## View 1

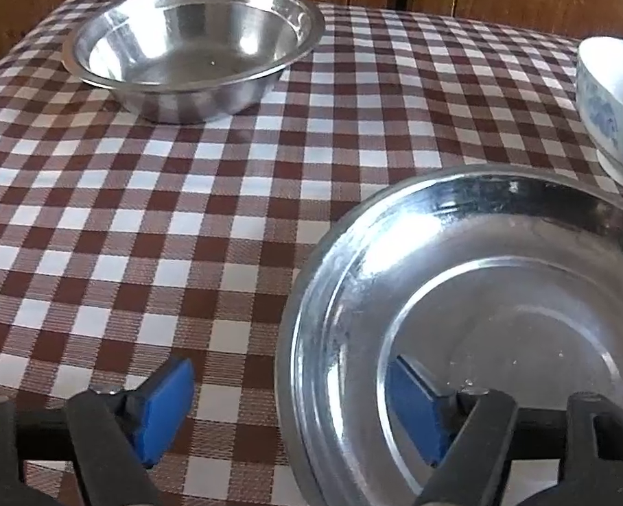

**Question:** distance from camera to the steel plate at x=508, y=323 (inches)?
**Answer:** 8.2 in

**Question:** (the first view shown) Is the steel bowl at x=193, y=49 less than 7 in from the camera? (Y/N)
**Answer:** N

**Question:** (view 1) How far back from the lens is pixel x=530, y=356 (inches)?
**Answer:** 7.8 in

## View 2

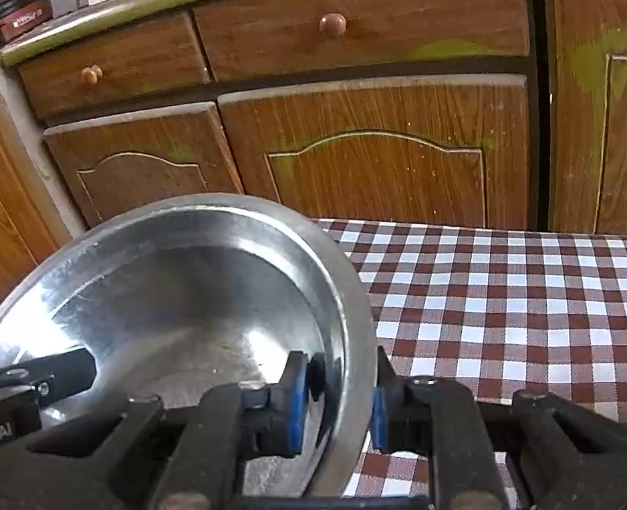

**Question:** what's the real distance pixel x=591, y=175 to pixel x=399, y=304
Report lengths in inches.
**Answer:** 10.7 in

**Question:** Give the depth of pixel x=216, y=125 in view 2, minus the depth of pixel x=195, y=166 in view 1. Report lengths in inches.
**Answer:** 13.2 in

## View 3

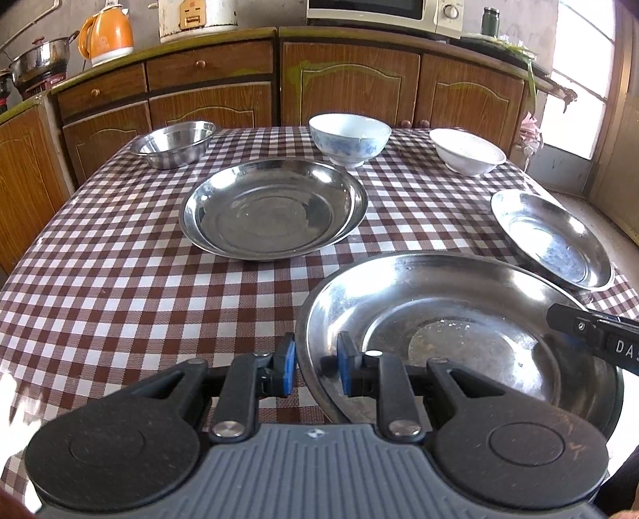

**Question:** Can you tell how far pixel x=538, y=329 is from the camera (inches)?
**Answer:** 6.8 in

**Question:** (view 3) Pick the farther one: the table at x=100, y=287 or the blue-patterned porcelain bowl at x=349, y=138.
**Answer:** The blue-patterned porcelain bowl

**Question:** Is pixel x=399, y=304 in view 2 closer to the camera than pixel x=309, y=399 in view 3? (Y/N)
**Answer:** N

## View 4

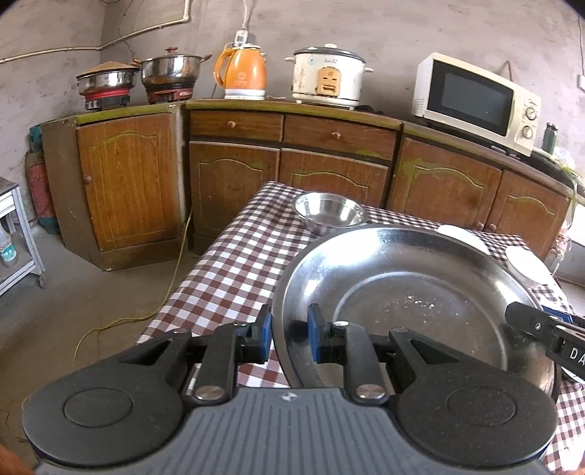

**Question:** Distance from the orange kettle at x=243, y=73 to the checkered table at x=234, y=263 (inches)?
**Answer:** 31.6 in

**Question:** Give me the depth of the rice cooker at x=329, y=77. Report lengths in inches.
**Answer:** 31.3 in

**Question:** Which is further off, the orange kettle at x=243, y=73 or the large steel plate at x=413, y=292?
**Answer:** The orange kettle

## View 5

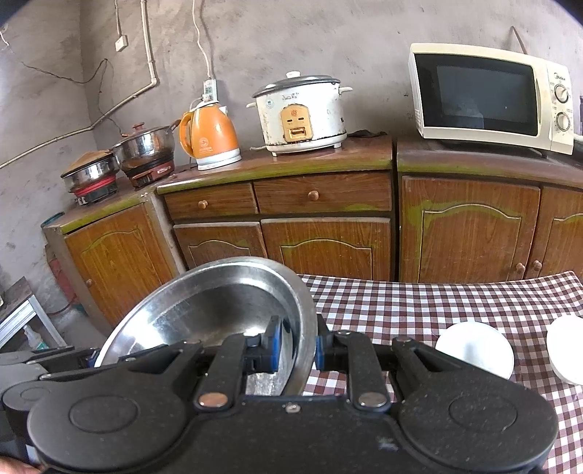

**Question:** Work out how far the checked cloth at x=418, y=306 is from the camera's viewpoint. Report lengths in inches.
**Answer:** 19.4 in

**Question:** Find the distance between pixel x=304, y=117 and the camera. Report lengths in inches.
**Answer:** 26.8 in

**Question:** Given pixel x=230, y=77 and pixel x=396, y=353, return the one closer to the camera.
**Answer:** Pixel x=396, y=353

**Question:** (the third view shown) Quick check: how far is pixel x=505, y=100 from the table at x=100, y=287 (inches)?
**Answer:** 41.6 in

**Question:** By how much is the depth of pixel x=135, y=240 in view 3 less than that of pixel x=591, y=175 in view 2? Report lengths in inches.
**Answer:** 6.2 in

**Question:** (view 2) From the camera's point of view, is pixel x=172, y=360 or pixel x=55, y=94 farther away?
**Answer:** Pixel x=55, y=94

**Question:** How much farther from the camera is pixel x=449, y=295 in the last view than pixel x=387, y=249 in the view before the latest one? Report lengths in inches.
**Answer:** 11.3 in

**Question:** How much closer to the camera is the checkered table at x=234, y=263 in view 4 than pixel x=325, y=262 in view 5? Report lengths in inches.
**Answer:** 12.6 in

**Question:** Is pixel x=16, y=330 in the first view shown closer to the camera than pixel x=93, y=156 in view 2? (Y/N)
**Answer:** Y

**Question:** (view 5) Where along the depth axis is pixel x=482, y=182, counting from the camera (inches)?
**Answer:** 19.2 in

